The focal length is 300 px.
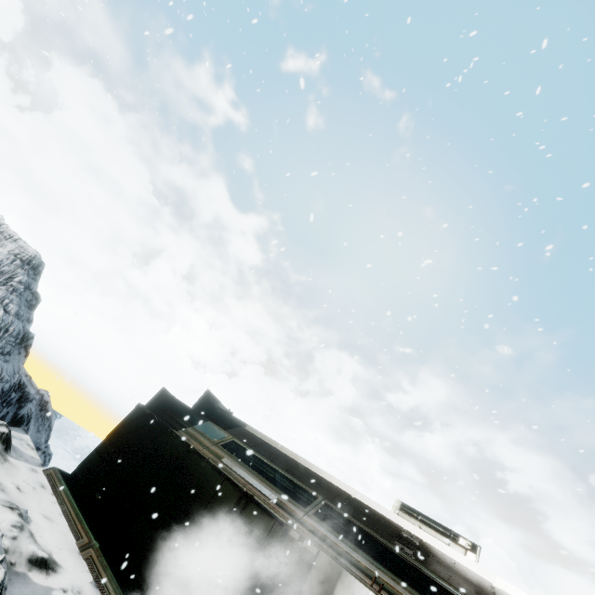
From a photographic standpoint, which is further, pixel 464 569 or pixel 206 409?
pixel 206 409

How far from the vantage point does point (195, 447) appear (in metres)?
8.80

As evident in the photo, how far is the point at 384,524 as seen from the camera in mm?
7840

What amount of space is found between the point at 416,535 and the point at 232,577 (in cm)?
488

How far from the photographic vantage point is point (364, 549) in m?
10.7

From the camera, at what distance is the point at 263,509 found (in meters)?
6.71

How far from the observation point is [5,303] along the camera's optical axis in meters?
10.7

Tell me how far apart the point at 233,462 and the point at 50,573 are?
13.3ft

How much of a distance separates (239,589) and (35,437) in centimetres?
1157

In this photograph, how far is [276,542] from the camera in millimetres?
6172

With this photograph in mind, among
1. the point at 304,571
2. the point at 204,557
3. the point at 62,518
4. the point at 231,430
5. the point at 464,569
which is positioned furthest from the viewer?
the point at 231,430

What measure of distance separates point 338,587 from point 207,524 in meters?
3.35

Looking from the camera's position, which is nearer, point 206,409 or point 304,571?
point 304,571

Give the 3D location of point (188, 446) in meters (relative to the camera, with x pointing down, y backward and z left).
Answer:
(4.35, -8.67, 3.18)

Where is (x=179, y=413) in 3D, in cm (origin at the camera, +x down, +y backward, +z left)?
(422, -1085, 429)

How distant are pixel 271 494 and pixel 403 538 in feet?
11.4

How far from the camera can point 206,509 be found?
7.13m

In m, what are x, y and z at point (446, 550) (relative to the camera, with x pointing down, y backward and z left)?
(6.34, -7.45, -3.74)

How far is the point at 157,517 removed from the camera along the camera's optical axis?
7.42 metres

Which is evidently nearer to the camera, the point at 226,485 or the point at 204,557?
the point at 204,557

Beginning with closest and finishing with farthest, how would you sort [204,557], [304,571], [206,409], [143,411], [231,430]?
[304,571]
[204,557]
[143,411]
[231,430]
[206,409]

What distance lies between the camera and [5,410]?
32.8 ft

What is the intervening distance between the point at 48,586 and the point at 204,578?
2.70 m
